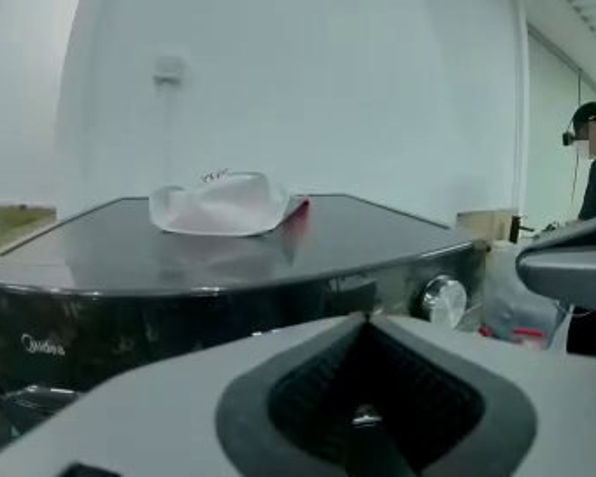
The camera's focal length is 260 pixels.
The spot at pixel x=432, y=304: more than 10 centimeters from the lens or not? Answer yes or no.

Yes

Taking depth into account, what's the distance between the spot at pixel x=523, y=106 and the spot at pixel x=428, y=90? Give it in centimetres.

Approximately 84.5 centimeters

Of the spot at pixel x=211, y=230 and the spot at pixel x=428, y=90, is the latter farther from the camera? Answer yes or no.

Yes

